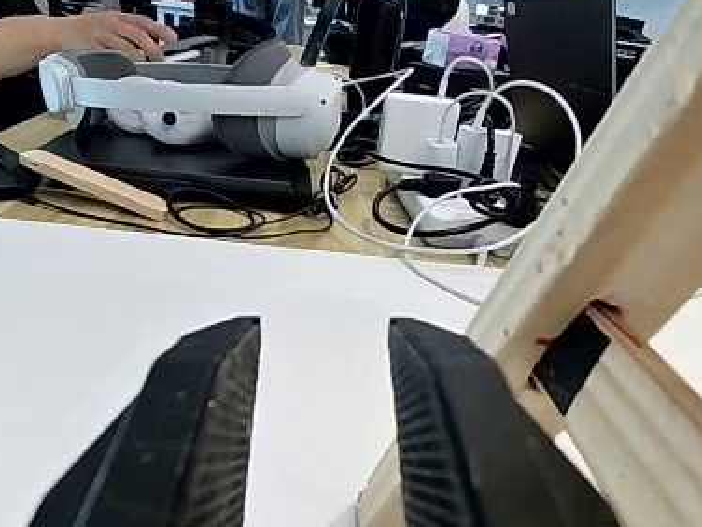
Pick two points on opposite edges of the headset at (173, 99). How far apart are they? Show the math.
Physical size ≈ 27.8 cm
Opposite edges: (45, 99), (340, 99)
Size in pixels = 340 - 45 = 295 px
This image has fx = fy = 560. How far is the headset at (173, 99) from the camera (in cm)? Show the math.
Distance = focal length × physical size / size in pixels = 560 × 27.8 / 295 = 52.8 cm
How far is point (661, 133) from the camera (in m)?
0.09
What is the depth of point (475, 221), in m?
0.49
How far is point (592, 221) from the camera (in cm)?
10.3
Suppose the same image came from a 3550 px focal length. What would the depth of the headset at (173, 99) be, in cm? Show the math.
Distance = focal length × physical size / size in pixels = 3550 × 27.8 / 295 = 334.5 cm
